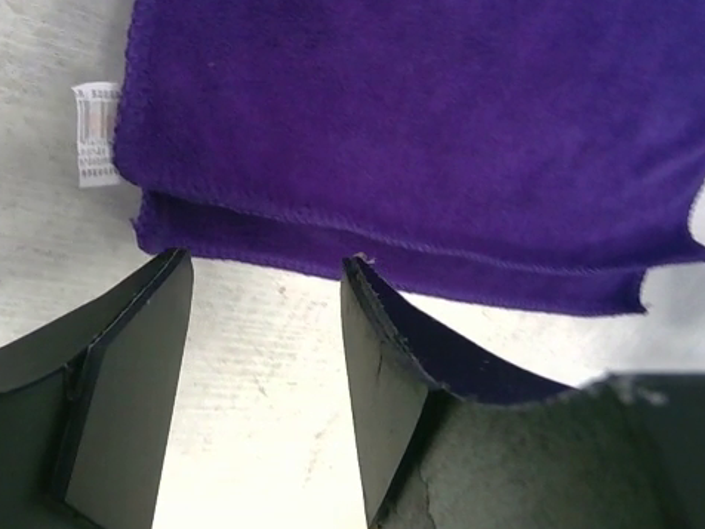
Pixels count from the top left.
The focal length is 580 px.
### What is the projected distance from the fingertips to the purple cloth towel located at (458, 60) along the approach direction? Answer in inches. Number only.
3.0

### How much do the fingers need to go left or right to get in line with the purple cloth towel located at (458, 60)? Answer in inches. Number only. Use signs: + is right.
2.4

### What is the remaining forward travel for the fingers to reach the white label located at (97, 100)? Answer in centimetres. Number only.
3.1

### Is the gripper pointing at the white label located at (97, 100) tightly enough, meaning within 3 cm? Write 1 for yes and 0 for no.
0

